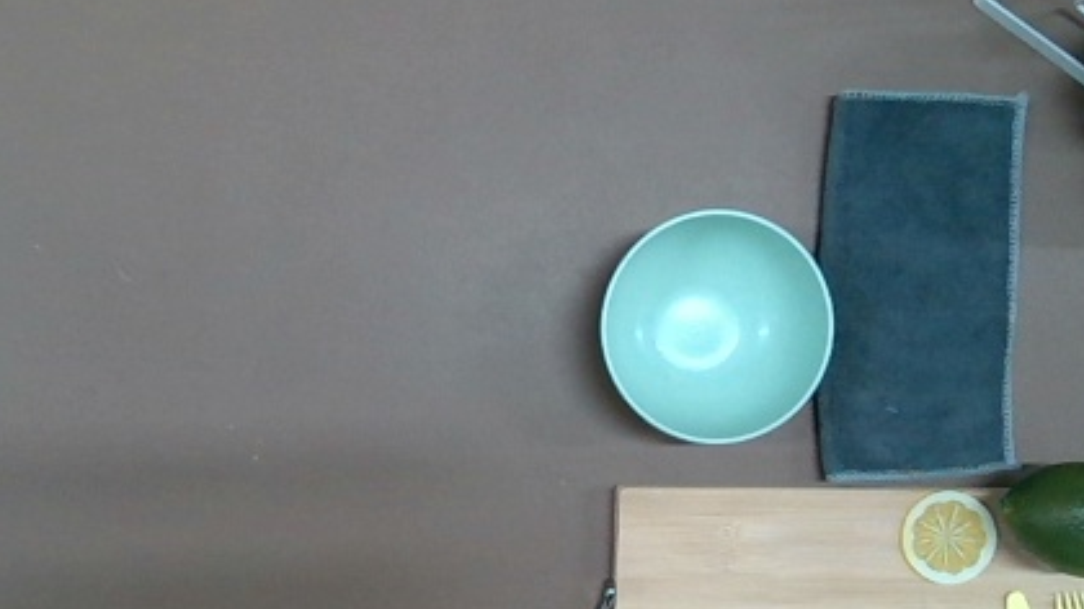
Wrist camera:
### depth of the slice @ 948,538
It's 0.611 metres away.

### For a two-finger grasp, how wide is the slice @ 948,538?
Approximately 0.057 metres.

